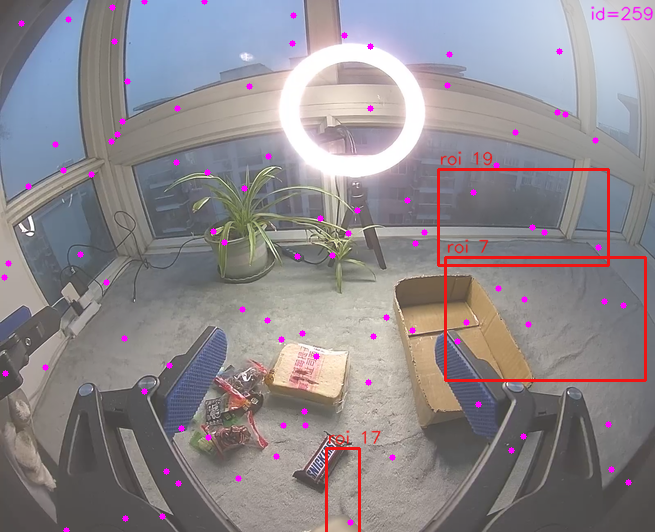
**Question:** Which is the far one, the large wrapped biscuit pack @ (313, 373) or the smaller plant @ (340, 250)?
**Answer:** The smaller plant is more distant.

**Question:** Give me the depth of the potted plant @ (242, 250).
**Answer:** That's 52.7 centimetres.

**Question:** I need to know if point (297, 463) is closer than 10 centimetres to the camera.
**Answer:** no

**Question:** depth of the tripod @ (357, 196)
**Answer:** It's about 51.5 centimetres away.

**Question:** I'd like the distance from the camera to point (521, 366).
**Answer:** Point (521, 366) sits about 26.3 centimetres away.

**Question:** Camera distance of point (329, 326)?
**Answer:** About 44.9 centimetres from the camera.

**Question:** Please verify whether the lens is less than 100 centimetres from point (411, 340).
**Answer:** yes

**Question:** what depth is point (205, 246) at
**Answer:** It's 73.4 centimetres away.

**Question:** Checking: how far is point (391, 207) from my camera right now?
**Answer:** 69.1 centimetres from the camera.

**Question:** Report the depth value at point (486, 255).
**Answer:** I'd say 59.9 centimetres.

